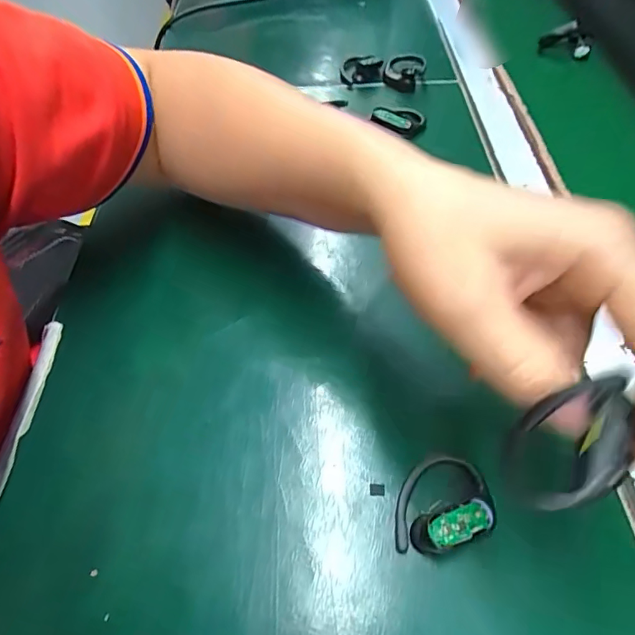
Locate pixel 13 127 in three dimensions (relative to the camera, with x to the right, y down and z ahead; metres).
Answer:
(-0.137, -0.085, 0.212)

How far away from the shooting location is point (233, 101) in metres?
0.237

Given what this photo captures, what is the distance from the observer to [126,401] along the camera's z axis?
0.255 meters

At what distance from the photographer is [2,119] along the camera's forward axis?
8.18 inches

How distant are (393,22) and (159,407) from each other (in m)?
0.487

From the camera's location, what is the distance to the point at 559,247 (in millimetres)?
140

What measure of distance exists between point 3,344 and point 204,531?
130 mm

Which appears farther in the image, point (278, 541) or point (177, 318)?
point (177, 318)

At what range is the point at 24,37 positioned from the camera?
0.211m

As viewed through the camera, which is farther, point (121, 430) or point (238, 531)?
point (121, 430)

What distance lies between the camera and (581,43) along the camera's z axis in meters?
0.469

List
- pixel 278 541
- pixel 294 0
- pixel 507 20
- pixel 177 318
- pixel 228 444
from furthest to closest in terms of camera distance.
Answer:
pixel 507 20 > pixel 294 0 > pixel 177 318 > pixel 228 444 > pixel 278 541

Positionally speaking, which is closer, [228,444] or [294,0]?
[228,444]

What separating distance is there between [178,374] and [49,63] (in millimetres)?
161

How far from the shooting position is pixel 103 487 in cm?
22.7

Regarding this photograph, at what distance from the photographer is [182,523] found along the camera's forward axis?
0.214 metres

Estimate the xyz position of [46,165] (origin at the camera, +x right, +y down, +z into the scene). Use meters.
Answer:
(-0.132, -0.074, 0.229)

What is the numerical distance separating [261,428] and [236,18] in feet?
1.718

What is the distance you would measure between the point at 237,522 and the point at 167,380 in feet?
0.280

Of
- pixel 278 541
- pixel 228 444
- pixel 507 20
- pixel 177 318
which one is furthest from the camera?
pixel 507 20

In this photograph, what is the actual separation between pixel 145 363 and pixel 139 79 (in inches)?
6.22

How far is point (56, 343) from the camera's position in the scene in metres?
0.279

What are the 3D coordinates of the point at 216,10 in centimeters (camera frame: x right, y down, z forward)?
(-12.0, -36.2, 55.8)
